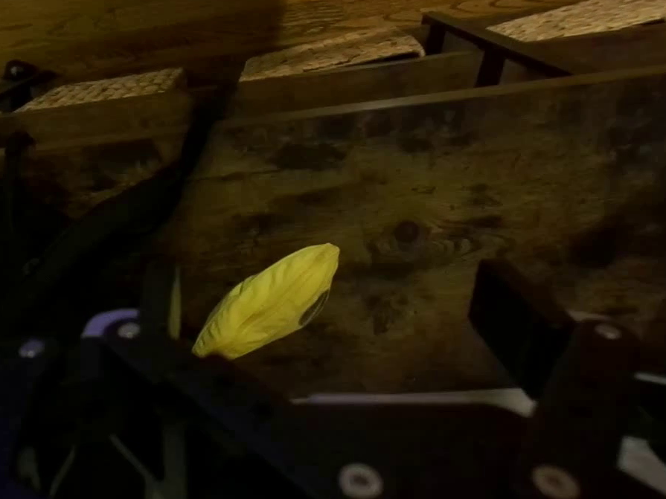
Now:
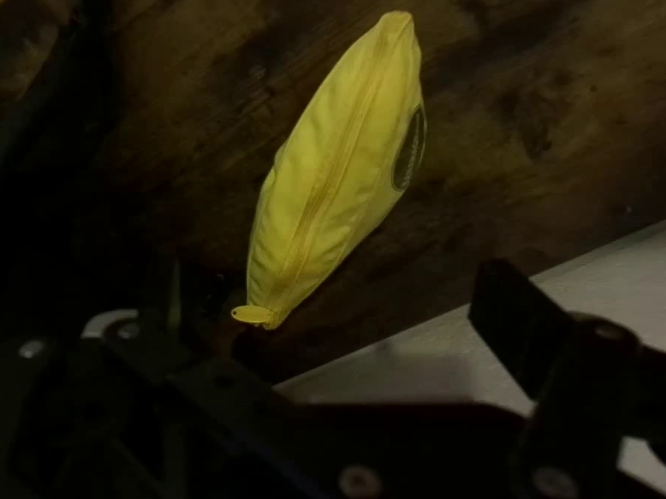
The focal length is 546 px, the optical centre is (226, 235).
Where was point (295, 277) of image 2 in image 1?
[227, 349]
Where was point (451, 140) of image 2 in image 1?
[338, 307]
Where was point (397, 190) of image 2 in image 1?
[300, 325]
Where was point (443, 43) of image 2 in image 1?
[351, 259]
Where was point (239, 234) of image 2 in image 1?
[202, 308]
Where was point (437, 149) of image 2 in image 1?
[329, 308]
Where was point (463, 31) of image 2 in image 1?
[363, 259]
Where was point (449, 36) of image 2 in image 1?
[356, 257]
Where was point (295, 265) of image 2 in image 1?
[230, 343]
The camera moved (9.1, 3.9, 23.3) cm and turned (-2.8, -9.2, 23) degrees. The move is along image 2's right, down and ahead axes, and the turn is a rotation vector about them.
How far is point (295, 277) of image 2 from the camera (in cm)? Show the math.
Same point in image 1: (227, 349)
Lens distortion: small
With the camera's turn undone = (227, 349) rotated by (2.8, 9.2, -23) degrees = (353, 297)
Shift in x = 353 - 295 = 58 px
Pixels from centre = 353 - 226 = 127 px
Depth = (focal length × move right - pixels from centre × move ahead) / shift = (546 × 9.1 - 127 × 23.3) / 58 = (4968.6 - 2959.1) / 58 = 2009.5 / 58 = 34.6 cm
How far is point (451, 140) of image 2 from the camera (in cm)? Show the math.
Same point in image 1: (338, 307)
Lens distortion: small
With the camera's turn undone = (338, 307) rotated by (2.8, 9.2, -23) degrees = (446, 214)
Shift in y = 214 - 140 = 74 px
Pixels from centre = 214 - 235 = -21 px
Depth = (focal length × move down - pixels from centre × move ahead) / shift = (546 × 3.9 - (-21) × 23.3) / 74 = (2129.4 - (-489.3)) / 74 = 2618.7 / 74 = 35.4 cm
